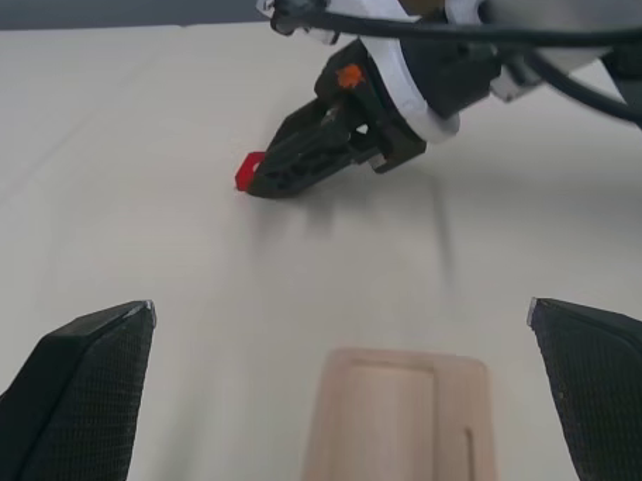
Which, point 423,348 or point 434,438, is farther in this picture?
point 423,348

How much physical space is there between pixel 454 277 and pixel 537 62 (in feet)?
0.319

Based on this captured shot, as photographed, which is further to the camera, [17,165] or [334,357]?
[17,165]

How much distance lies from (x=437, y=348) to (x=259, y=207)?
136 mm

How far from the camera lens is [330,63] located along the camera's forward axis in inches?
11.25

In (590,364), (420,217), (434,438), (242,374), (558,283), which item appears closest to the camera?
(590,364)

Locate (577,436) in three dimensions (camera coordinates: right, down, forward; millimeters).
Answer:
(41, 31, 87)

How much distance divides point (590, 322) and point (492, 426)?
117 mm

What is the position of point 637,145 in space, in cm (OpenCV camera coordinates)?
(19.1, -5.7, 34.4)

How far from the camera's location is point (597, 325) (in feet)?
0.275

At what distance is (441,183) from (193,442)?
0.659 ft

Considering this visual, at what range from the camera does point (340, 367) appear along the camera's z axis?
0.706 feet

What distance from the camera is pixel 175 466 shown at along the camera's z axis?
18.6 centimetres

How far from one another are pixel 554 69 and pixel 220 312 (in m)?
0.174

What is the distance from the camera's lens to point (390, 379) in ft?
0.682

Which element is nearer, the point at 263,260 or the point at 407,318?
the point at 407,318

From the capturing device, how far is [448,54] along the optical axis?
0.243 metres

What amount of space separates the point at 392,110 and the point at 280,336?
11.6cm

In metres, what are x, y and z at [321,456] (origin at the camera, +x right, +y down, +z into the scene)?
(0.000, 0.074, 0.184)

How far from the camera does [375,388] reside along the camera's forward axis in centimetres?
20.5

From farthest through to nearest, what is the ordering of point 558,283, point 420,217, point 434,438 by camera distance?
1. point 420,217
2. point 558,283
3. point 434,438

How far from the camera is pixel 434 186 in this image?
319 millimetres

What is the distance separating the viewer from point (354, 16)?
0.221m
